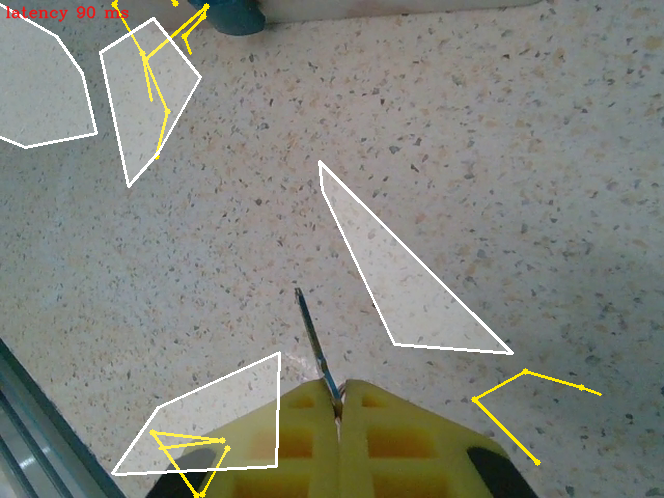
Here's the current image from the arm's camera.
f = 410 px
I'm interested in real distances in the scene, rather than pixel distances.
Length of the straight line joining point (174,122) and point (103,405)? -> 18.0 cm
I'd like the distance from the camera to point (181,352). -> 21.7 cm
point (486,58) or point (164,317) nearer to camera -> Point (486,58)
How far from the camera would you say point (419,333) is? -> 14.9 cm
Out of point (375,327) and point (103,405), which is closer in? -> Point (375,327)
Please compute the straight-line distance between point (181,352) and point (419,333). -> 13.4 cm
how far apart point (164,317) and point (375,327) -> 13.0 cm
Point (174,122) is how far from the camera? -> 23.3 cm
